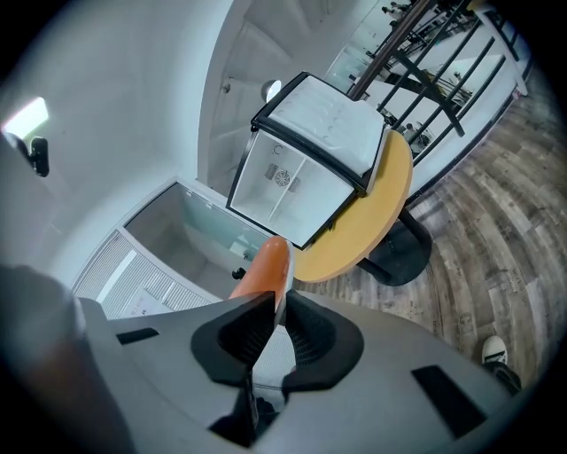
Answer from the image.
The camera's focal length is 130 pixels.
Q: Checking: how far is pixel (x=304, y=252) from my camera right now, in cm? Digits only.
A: 73
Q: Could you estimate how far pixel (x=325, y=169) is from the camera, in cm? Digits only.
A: 46
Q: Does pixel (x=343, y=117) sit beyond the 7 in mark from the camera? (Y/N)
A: Y
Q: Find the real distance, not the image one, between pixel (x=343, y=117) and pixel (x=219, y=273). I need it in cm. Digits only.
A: 356
